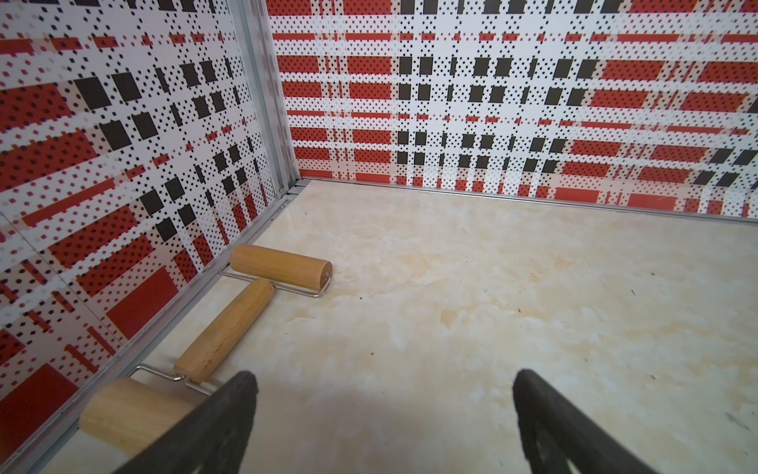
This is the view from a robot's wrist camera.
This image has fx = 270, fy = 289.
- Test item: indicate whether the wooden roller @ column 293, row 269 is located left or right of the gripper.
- left
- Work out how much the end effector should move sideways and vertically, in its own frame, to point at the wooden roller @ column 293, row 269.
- left: 3.6 inches, then down: 2.5 inches
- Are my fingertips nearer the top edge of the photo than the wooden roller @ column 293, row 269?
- no
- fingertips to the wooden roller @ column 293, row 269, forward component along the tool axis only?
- approximately 6.4 inches
